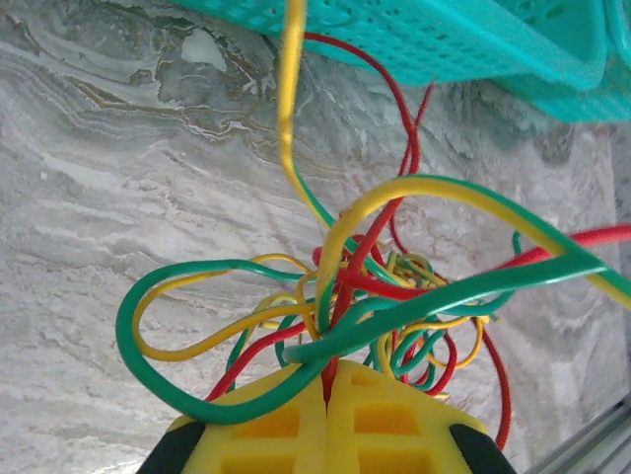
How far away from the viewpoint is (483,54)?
182 mm

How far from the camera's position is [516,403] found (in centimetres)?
33.2

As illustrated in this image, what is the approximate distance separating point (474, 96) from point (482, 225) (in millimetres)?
109

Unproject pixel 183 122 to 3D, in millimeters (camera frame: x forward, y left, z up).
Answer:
(173, 61, 51)

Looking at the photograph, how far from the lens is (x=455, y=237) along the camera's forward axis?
294 mm

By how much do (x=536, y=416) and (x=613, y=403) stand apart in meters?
0.211

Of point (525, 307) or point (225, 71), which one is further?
point (525, 307)

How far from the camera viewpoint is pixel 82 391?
143mm

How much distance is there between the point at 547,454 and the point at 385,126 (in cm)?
34.4

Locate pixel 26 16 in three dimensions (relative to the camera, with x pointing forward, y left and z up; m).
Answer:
(0.140, 0.107, 0.081)

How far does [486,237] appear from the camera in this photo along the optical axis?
0.320 m

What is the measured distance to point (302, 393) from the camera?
7.3 centimetres

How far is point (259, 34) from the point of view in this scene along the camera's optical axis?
0.200m

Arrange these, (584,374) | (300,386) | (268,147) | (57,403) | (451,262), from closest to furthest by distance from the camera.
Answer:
(300,386)
(57,403)
(268,147)
(451,262)
(584,374)

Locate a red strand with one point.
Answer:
(340,296)

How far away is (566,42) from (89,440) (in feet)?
0.967

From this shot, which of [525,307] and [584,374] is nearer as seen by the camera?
[525,307]

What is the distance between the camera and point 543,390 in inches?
14.37
